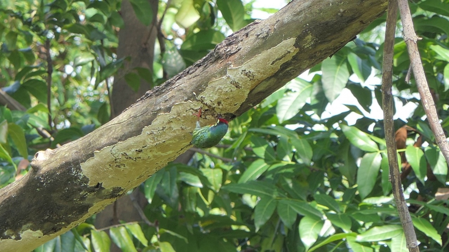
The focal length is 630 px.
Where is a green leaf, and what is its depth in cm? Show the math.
Position in the image: (252, 188)
Edge pixels: (221, 187), (274, 189)
Size in pixels = sqrt((274 - 221)^2 + (189 - 187)^2) = 53 px
Real size: about 18.7 cm
Depth = focal length * real size / size in pixels = 630 * 18.7 / 53 = 222.3 cm
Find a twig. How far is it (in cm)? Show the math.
Position in the image: (49, 79)
Edge pixels: (48, 38), (51, 130)
Size in pixels = sqrt((51 - 48)^2 + (130 - 38)^2) = 92 px
Real size: about 38.7 cm
Depth = focal length * real size / size in pixels = 630 * 38.7 / 92 = 265.0 cm
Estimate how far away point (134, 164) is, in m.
1.669
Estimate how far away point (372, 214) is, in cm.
207.2
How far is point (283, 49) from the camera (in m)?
1.515
